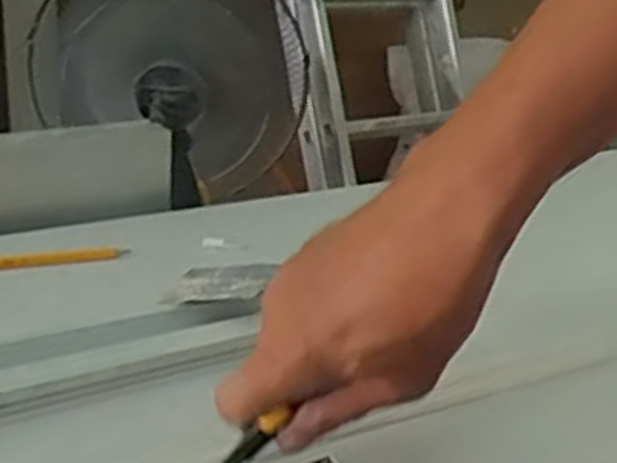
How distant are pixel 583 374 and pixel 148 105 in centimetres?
85.8

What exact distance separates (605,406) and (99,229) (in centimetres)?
37.8

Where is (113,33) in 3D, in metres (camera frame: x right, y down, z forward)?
(-0.276, -0.280, 1.200)

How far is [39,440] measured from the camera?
41.6 centimetres

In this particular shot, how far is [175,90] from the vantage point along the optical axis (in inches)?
47.95

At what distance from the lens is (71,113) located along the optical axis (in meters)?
1.278

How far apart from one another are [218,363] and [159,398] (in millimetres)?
37

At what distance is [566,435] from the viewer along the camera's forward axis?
0.443m

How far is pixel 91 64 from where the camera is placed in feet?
3.992

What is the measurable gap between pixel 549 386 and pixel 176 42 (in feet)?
2.815

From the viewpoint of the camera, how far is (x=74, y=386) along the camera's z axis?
0.427 m

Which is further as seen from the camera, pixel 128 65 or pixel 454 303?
pixel 128 65

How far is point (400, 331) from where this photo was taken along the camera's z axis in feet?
1.100

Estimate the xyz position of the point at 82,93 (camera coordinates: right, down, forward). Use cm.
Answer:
(-33.3, -20.4, 125.0)

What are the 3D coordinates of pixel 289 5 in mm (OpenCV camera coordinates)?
(-39, -450, 1708)

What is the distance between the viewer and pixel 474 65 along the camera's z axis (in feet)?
7.581

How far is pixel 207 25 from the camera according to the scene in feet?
3.956

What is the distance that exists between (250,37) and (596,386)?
878 mm

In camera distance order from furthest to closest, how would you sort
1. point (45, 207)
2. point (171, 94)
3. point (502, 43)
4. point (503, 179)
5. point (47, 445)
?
point (502, 43) → point (171, 94) → point (45, 207) → point (47, 445) → point (503, 179)

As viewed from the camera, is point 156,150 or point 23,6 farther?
point 23,6

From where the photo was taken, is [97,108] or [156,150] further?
[97,108]

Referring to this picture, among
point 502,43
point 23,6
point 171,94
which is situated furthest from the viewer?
point 502,43

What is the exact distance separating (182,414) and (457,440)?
14.2cm
